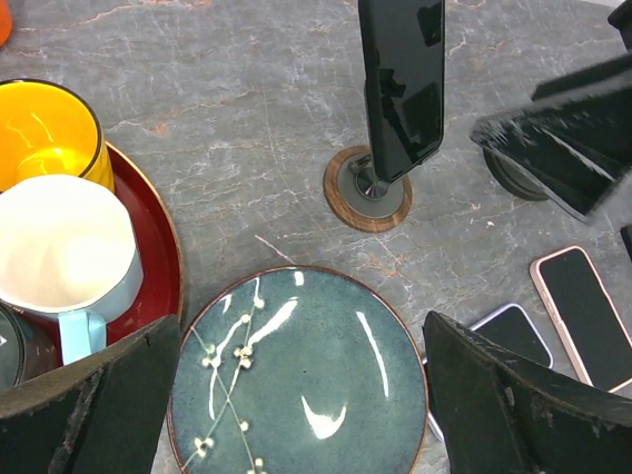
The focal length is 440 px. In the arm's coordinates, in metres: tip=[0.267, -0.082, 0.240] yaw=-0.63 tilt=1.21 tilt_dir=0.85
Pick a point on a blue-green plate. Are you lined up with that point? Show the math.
Blue-green plate: at (300, 389)
Where the gripper would land if it went straight down: (237, 375)
Gap right in the image ~ 0.053 m
Gap up in the image ~ -0.011 m
Image right, in the arm's axes = (cos(yaw), sin(yaw)) = (cos(-0.63), sin(-0.63)) = (0.808, -0.589)
Image up, in the arm's axes = (-sin(yaw), cos(yaw)) = (0.589, 0.808)
Move = gap right * image right + gap up * image up = 0.053 * (0.808, -0.589) + (-0.011) * (0.589, 0.808) = (0.036, -0.040) m
Goal = tip + move = (0.267, -0.082) + (0.036, -0.040) = (0.303, -0.122) m
Length of the move = sqrt(0.036**2 + (-0.040)**2) = 0.054 m
Lined up (within 0.02 m)? 0.054 >= 0.02, so no
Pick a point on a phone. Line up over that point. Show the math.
Phone: at (401, 84)
Where the gripper would land if it went straight down: (237, 375)
Gap right in the image ~ 0.095 m
Gap up in the image ~ 0.197 m
Image right, in the arm's axes = (cos(yaw), sin(yaw)) = (cos(-0.63), sin(-0.63)) = (0.808, -0.589)
Image up, in the arm's axes = (-sin(yaw), cos(yaw)) = (0.589, 0.808)
Move = gap right * image right + gap up * image up = 0.095 * (0.808, -0.589) + 0.197 * (0.589, 0.808) = (0.193, 0.103) m
Goal = tip + move = (0.267, -0.082) + (0.193, 0.103) = (0.460, 0.021) m
Length of the move = sqrt(0.193**2 + 0.103**2) = 0.219 m
Lined up before the move (within 0.02 m)? 0.219 >= 0.02, so no
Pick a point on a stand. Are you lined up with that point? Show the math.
Stand: at (365, 191)
Where the gripper would land if it went straight down: (237, 375)
Gap right in the image ~ 0.114 m
Gap up in the image ~ 0.176 m
Image right, in the arm's axes = (cos(yaw), sin(yaw)) = (cos(-0.63), sin(-0.63)) = (0.808, -0.589)
Image up, in the arm's axes = (-sin(yaw), cos(yaw)) = (0.589, 0.808)
Move = gap right * image right + gap up * image up = 0.114 * (0.808, -0.589) + 0.176 * (0.589, 0.808) = (0.196, 0.075) m
Goal = tip + move = (0.267, -0.082) + (0.196, 0.075) = (0.463, -0.007) m
Length of the move = sqrt(0.196**2 + 0.075**2) = 0.210 m
Lined up (within 0.02 m)? 0.210 >= 0.02, so no
